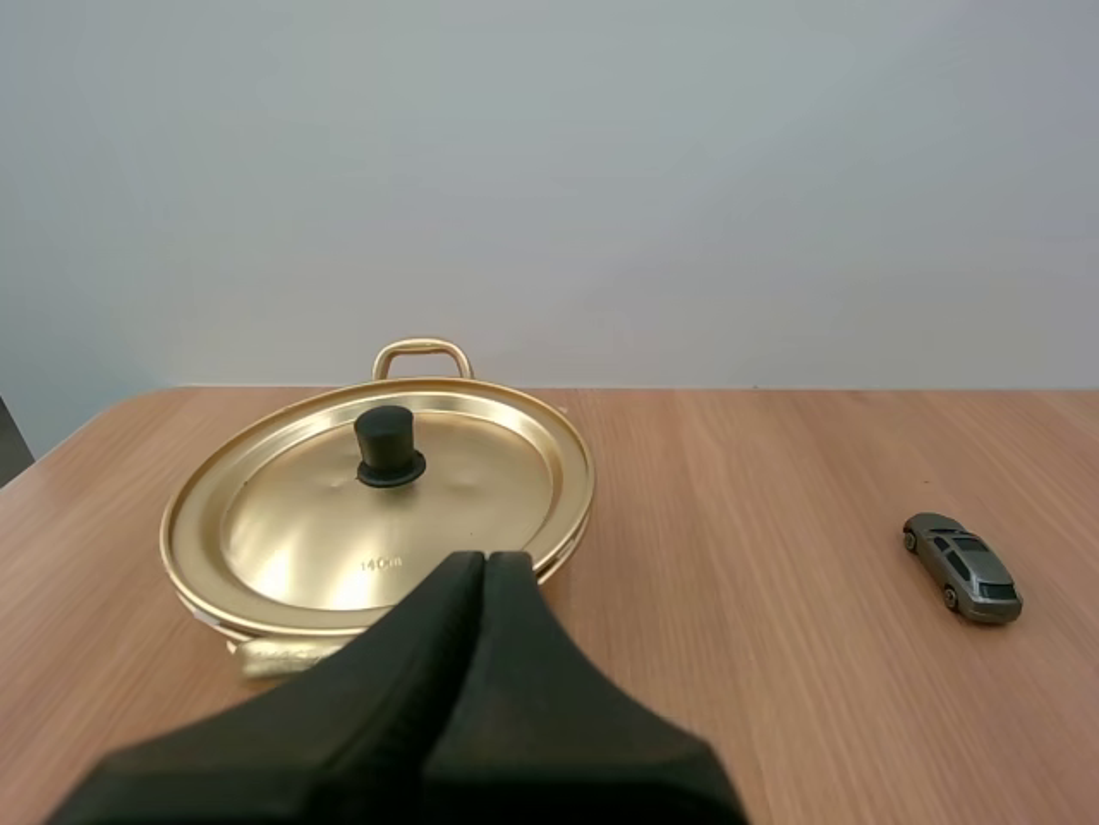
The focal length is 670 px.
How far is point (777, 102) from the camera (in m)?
0.402
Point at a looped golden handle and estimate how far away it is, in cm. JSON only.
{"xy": [414, 344], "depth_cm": 35.0}
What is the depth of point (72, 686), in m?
0.276
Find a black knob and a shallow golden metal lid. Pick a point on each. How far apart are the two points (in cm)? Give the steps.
Black knob: at (383, 428), depth ~ 25.7 cm
Shallow golden metal lid: at (280, 545), depth ~ 24.4 cm
Difference in the image plane ~ 5.5 cm
Depth difference = 25.7 - 24.4 = 1.3 cm
Distance = sqrt(difference in the image plane**2 + depth difference**2) = sqrt(5.5**2 + 1.3**2) = 5.7 cm
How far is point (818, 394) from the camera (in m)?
0.493
